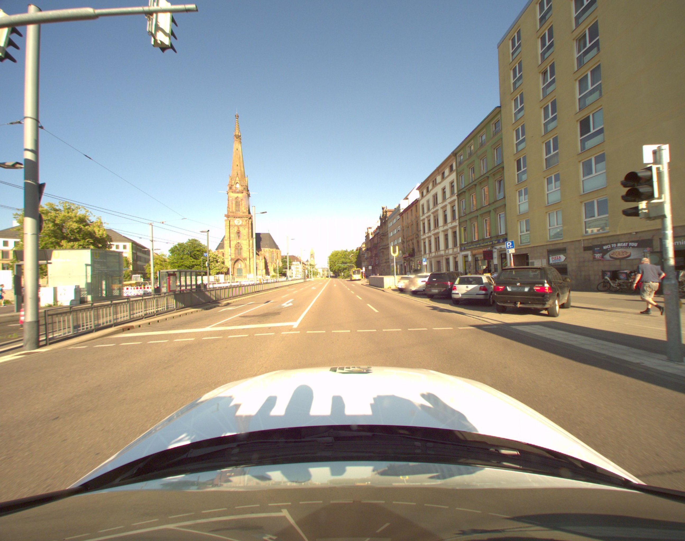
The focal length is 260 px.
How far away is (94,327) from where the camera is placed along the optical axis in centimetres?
921

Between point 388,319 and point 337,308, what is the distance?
12.1 ft

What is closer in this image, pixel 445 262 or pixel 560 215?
pixel 560 215

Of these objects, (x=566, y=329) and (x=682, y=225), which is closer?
(x=566, y=329)

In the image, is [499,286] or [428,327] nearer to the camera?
[428,327]

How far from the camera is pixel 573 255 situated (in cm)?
1778

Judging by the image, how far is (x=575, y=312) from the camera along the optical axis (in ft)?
30.7

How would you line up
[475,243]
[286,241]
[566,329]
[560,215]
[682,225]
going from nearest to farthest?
1. [566,329]
2. [682,225]
3. [560,215]
4. [475,243]
5. [286,241]

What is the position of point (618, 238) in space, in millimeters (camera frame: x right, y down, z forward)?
(15810, -1768, 14928)

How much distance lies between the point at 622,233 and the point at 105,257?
36.3 metres

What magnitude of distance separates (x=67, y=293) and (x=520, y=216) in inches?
1432

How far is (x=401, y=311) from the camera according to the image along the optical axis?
35.0 feet

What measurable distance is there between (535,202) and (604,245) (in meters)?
6.38

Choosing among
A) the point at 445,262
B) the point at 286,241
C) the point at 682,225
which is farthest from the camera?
the point at 286,241

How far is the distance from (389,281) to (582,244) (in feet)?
51.0

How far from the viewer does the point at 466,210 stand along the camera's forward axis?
31.5m

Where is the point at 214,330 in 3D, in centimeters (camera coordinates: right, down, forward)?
(-406, 187, 785)

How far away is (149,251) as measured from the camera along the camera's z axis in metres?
26.0

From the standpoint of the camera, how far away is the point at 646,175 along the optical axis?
167 inches

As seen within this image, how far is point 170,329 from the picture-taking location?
866cm

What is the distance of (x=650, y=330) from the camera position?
251 inches

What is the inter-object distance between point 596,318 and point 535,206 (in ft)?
52.8

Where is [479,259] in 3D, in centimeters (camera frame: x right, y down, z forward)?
(1579, -117, 3064)
